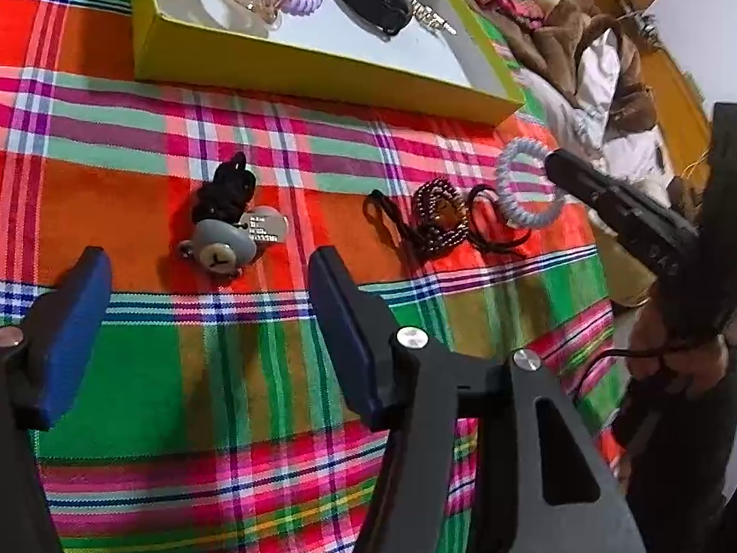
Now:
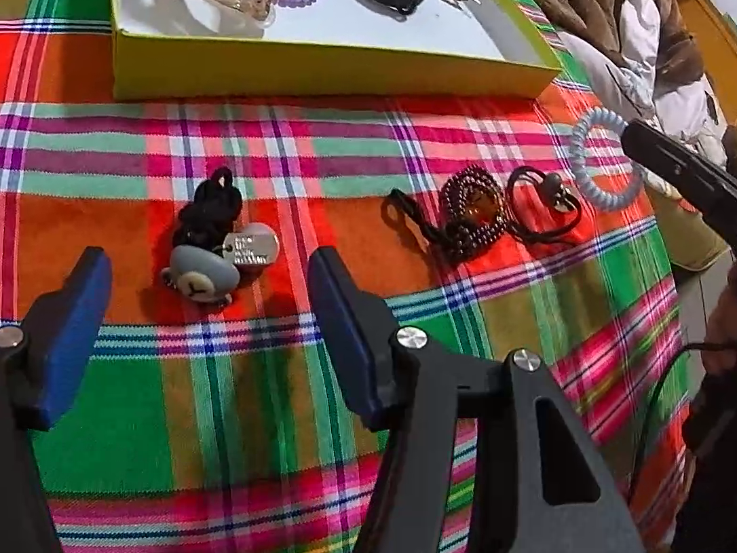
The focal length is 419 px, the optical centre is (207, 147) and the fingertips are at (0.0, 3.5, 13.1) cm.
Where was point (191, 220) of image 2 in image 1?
[211, 198]
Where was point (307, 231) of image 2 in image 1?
[303, 218]
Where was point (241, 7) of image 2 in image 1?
[254, 8]
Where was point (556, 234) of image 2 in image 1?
[507, 246]
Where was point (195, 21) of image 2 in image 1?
[207, 14]
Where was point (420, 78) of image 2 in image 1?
[400, 94]
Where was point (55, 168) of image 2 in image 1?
[80, 137]
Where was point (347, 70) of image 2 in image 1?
[345, 79]
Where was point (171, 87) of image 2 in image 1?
[187, 74]
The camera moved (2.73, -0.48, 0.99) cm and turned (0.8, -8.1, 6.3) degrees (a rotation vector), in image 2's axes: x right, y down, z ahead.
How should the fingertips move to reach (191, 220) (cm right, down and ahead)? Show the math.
Match in image 1: (211, 198)
Lens distortion: small
Corrected for the turn = (211, 198) rotated by (-0.8, 8.1, -6.3) degrees = (277, 201)
Shift in x = 277 - 191 = 86 px
Pixels from centre = 277 - 207 = 70 px
Depth = (focal length * move right - pixels from centre * move ahead) / shift = (419 * 2.73 - 70 * 0.99) / 86 = (1143.87 - 69.3) / 86 = 1074.57 / 86 = 12.5 cm
Right of the camera = (x - centre x) * depth / focal length = (191 - 207) * 12.5 / 419 = -0.5 cm
Down from the camera = (y - centre y) * depth / focal length = (220 - 147) * 12.5 / 419 = 2.2 cm
Offset = (right, down, depth) - fingertips = (-0.5, 2.2, 12.5) - (0.0, 3.5, 13.1) = (-0.5, -1.3, -0.6) cm
Between the fingers? maybe
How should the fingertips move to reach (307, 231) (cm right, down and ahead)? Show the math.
Match in image 1: (303, 218)
Lens distortion: small
Corrected for the turn = (303, 218) rotated by (-0.8, 8.1, -6.3) degrees = (376, 213)
Shift in x = 376 - 307 = 69 px
Pixels from centre = 376 - 207 = 169 px
Depth = (focal length * move right - pixels from centre * move ahead) / shift = (419 * 2.73 - 169 * 0.99) / 69 = (1143.87 - 167.31) / 69 = 976.56 / 69 = 14.2 cm
Right of the camera: about 3.5 cm
Down from the camera: about 2.9 cm
Offset = (right, down, depth) - fingertips = (3.5, 2.9, 14.2) - (0.0, 3.5, 13.1) = (3.5, -0.6, 1.1) cm
Between the fingers? maybe
